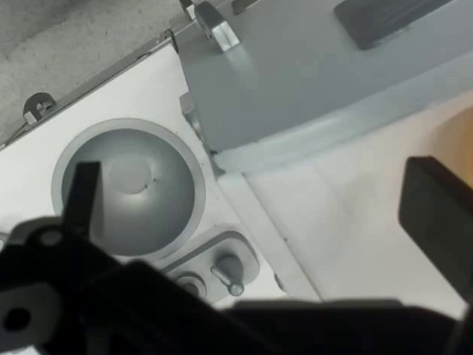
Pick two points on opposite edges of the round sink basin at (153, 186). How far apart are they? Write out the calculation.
Real size: about 16.7 cm
Edges: (73, 140), (191, 233)
Apparent size = sqrt((191 - 73)^2 + (233 - 140)^2) = 150 px
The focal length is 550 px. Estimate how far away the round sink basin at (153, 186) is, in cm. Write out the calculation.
Depth = focal length * real size / apparent size = 550 * 16.7 / 150 = 61.2 cm
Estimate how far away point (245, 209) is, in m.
0.187
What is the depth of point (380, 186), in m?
0.171
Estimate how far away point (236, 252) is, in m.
0.607
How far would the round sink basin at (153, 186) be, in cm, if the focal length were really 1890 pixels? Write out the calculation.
Depth = focal length * real size / apparent size = 1890 * 16.7 / 150 = 210.4 cm
